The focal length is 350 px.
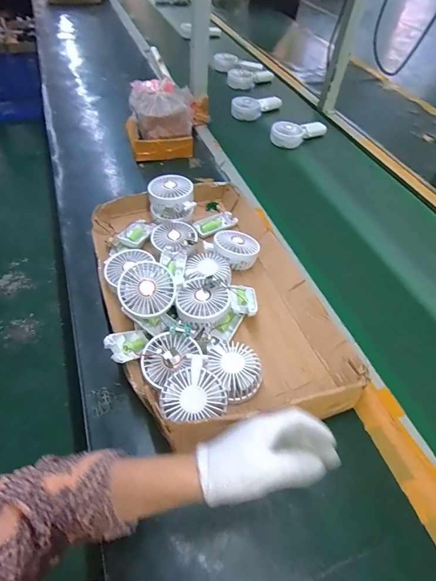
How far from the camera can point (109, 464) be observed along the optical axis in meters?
0.34

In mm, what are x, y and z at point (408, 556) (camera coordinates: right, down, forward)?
(221, 310, 406)

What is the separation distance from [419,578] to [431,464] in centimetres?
13.3

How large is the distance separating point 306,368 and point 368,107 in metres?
1.13

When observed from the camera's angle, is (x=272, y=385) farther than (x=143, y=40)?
No

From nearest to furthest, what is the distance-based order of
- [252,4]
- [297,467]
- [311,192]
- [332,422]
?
[297,467], [332,422], [311,192], [252,4]

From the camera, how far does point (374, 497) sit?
439 mm

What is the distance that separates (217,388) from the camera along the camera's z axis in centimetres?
44.5

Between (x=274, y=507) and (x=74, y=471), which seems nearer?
(x=74, y=471)

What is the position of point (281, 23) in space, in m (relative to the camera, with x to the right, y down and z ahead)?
(0.360, -1.521, 2.057)

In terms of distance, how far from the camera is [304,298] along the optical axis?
618 millimetres

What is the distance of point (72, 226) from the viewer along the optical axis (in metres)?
0.74

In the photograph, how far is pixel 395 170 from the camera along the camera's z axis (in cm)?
94.1

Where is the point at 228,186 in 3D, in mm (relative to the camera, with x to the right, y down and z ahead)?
(22, -231, 786)

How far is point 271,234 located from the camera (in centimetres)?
70.2

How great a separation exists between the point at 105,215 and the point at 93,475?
54.9 cm

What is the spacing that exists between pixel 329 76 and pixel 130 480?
3.956ft

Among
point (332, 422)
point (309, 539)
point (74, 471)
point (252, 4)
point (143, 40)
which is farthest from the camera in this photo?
point (252, 4)

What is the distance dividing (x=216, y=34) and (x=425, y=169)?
112.4cm

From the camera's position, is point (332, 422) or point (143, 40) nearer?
point (332, 422)

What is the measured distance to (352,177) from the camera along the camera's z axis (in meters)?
0.93

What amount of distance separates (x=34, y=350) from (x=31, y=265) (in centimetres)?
46.8

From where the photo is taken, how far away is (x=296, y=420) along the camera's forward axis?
1.086ft
